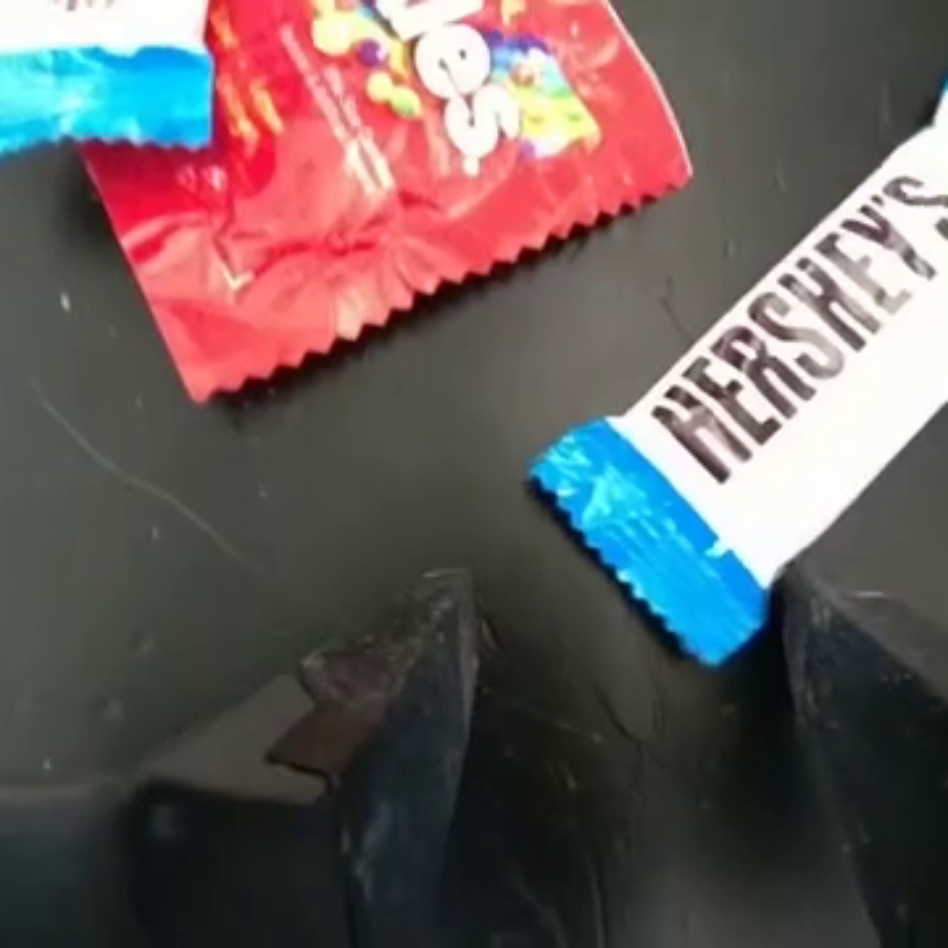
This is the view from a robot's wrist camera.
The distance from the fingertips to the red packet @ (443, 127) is 6.8 centimeters.
